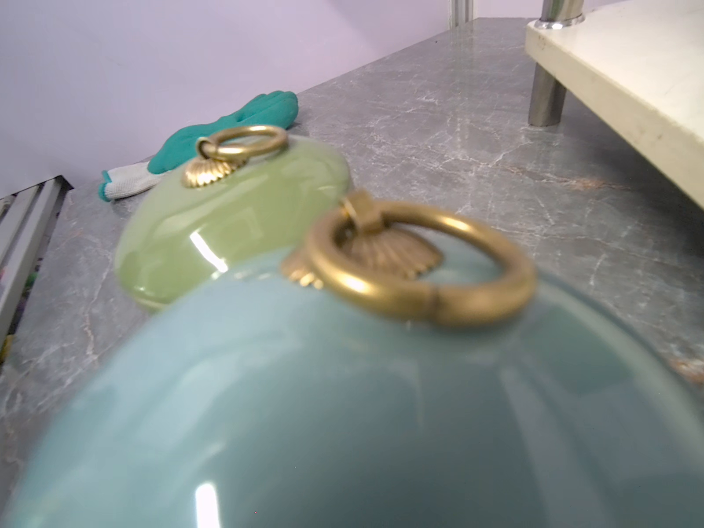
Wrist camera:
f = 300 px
| jaw tip to the olive green tea canister at (235, 206) distance | 7.7 cm |
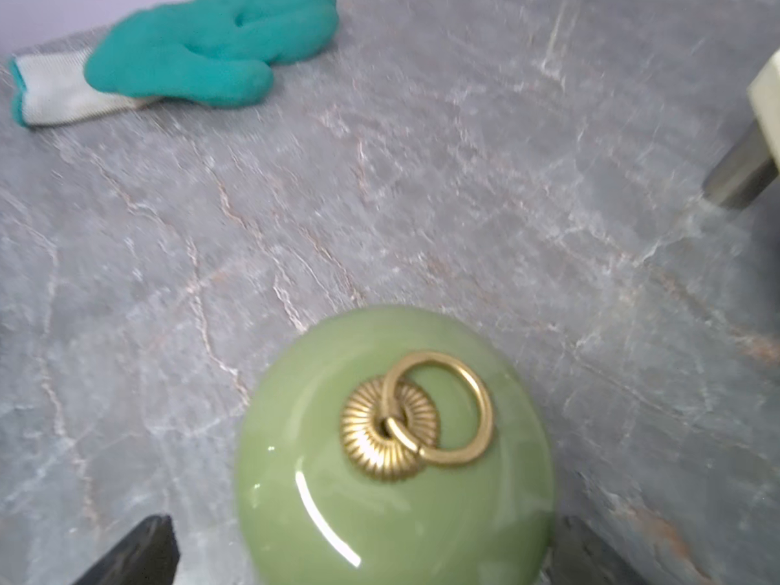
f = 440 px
| jaw tip to the teal glove at (195, 50) distance | 30.6 cm |
